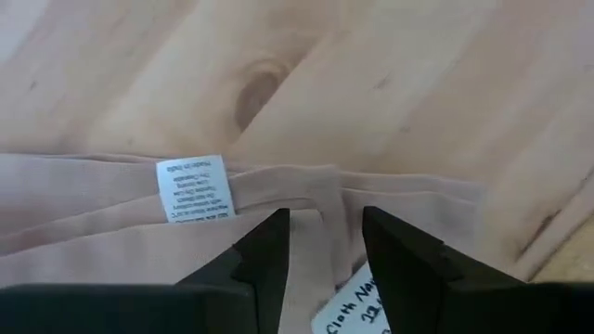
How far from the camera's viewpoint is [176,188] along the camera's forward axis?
117 mm

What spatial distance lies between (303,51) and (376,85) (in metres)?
0.03

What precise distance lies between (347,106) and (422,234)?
56 millimetres

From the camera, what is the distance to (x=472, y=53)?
0.12 meters

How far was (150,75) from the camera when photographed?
115 millimetres

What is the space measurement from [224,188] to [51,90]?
7.7cm

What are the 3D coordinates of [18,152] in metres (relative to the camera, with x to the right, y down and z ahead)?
(-0.110, -0.007, 0.116)

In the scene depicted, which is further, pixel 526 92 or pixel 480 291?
pixel 526 92

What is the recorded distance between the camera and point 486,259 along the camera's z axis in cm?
12.0

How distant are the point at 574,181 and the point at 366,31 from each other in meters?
0.10

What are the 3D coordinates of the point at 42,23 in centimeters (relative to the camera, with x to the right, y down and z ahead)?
(-9.8, -5.6, 11.3)

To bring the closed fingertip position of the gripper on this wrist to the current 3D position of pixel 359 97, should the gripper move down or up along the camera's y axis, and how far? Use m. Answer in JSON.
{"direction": "up", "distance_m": 0.047}

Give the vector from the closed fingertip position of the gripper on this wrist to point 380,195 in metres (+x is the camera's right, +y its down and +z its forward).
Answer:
(0.022, -0.009, 0.007)

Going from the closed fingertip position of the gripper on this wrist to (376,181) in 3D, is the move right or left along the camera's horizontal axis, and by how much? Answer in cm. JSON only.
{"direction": "right", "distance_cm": 2.0}

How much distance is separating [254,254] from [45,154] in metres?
0.10

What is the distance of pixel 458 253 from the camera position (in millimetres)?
70

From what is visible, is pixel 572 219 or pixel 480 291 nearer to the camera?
pixel 480 291

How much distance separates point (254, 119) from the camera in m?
0.12

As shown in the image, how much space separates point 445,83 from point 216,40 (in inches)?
3.51

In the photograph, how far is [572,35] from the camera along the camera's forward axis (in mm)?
114

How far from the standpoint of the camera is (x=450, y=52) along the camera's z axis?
115 millimetres

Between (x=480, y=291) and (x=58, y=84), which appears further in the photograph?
(x=58, y=84)

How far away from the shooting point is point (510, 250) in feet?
0.39

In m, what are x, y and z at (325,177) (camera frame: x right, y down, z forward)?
(0.010, 0.003, 0.114)

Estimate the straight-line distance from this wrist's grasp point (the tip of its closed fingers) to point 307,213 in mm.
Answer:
10
